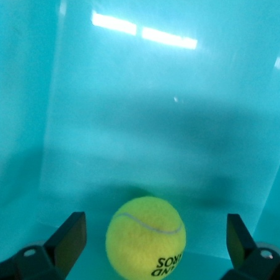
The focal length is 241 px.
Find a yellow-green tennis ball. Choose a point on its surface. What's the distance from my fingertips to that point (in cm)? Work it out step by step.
Where the fingertips would meet: pixel (158, 219), depth ≈ 16.4 cm
Yellow-green tennis ball: pixel (147, 236), depth ≈ 18.4 cm
Forward = object depth - fingertip depth = 18.4 - 16.4 = 2.0 cm
Right of the fingertips ≈ -1.0 cm
Down from the fingertips ≈ 2.1 cm
Straight-line distance = √(forward² + right² + down²) = √(2.0² + (-1.0)² + 2.1²) = 3.1 cm
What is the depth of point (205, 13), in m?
0.196
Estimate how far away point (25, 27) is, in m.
0.152
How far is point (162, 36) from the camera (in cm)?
19.8
